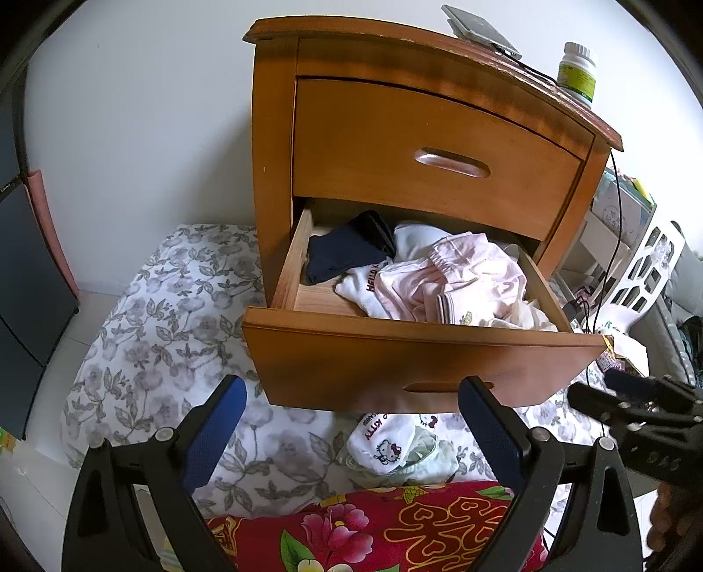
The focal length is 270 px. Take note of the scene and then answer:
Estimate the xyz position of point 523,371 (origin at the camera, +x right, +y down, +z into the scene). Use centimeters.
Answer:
(17.6, 7.0, 22.6)

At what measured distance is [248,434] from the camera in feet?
1.164

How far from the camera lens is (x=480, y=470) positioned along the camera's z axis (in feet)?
1.126

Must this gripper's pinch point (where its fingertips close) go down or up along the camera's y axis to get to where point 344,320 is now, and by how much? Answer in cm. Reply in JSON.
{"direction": "up", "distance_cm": 2.2}

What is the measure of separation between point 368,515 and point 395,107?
40.5 cm

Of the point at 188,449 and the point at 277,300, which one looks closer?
the point at 188,449

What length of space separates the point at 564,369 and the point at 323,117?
38.8 centimetres

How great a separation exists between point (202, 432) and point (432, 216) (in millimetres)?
405

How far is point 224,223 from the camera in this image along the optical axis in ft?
2.432

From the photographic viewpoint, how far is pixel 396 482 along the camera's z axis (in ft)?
0.943

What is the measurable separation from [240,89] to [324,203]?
436 mm

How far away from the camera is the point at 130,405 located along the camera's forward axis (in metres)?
0.333

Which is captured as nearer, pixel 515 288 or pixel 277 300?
pixel 277 300

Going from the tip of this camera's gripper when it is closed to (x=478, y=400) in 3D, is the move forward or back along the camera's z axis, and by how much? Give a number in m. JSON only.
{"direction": "back", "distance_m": 0.038}

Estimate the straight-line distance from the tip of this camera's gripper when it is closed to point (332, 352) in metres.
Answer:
0.069

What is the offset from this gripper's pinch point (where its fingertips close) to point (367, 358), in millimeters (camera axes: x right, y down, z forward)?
(13, 9, 73)

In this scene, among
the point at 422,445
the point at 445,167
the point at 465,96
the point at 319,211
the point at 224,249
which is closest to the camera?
the point at 465,96

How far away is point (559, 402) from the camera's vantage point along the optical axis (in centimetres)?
43.1

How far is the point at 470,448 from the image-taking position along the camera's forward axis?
0.371 metres

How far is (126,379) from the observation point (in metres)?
0.362

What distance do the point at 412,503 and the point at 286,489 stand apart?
7.45 inches

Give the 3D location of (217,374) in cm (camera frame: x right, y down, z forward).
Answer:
(-22.9, 12.4, 41.5)

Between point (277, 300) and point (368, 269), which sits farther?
point (368, 269)

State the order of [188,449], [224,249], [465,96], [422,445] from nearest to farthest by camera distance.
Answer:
[188,449] < [465,96] < [422,445] < [224,249]

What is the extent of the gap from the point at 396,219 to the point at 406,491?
1.226 ft

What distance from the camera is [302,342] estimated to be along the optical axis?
19.1cm

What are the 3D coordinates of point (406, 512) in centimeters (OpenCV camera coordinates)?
(5.4, 20.3, 19.8)
